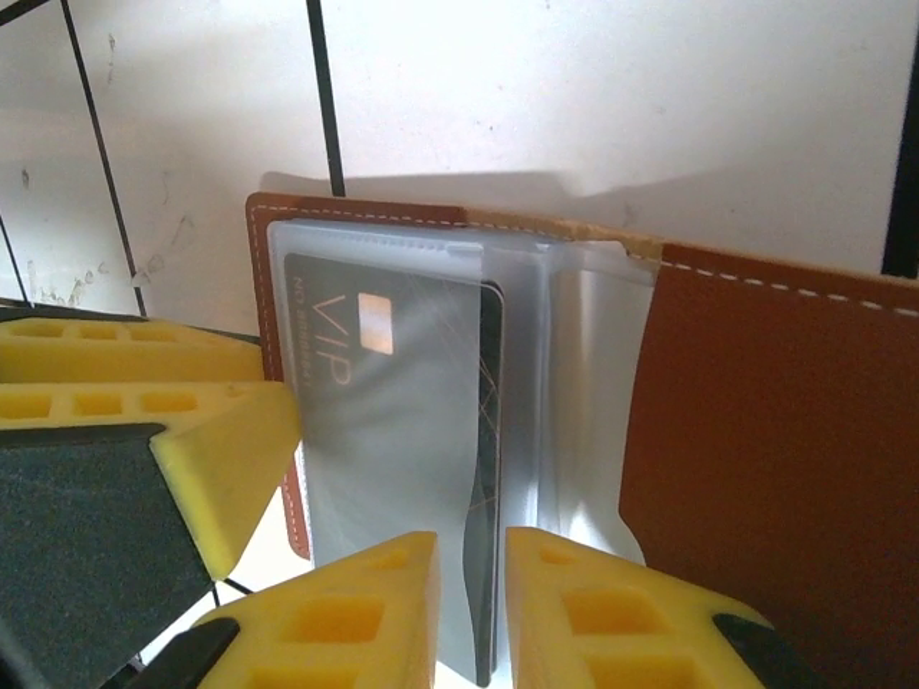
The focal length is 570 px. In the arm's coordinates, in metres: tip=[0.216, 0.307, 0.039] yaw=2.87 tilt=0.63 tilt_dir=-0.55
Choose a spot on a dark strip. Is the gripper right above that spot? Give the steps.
Dark strip: at (129, 257)
Spot straight below the gripper: (492, 540)
Offset right in the image ≈ -0.150 m
Offset up in the image ≈ 0.038 m
Image right, in the arm's axes = (cos(yaw), sin(yaw)) = (cos(2.87), sin(2.87)) = (-0.963, 0.268)
Image up, in the arm's axes = (-sin(yaw), cos(yaw)) = (-0.268, -0.963)
Move = offset right × image right + offset up × image up = -0.150 × (-0.963, 0.268) + 0.038 × (-0.268, -0.963) = (0.134, -0.077) m
New position = tip + move = (0.216, 0.307) + (0.134, -0.077) = (0.350, 0.230) m
Length of the move = √(0.134² + (-0.077)²) = 0.155 m
Lined up (within 0.02 m)? 0.155 ≥ 0.02, so no
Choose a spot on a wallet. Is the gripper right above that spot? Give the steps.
Wallet: at (707, 412)
Spot straight below the gripper: (492, 540)
Offset right in the image ≈ 0.034 m
Offset up in the image ≈ 0.035 m
Image right, in the arm's axes = (cos(yaw), sin(yaw)) = (cos(2.87), sin(2.87)) = (-0.963, 0.268)
Image up, in the arm's axes = (-sin(yaw), cos(yaw)) = (-0.268, -0.963)
Move = offset right × image right + offset up × image up = 0.034 × (-0.963, 0.268) + 0.035 × (-0.268, -0.963) = (-0.042, -0.025) m
New position = tip + move = (0.216, 0.307) + (-0.042, -0.025) = (0.174, 0.282) m
Length of the move = √((-0.042)² + (-0.025)²) = 0.049 m
Lined up (within 0.02 m)? 0.049 ≥ 0.02, so no
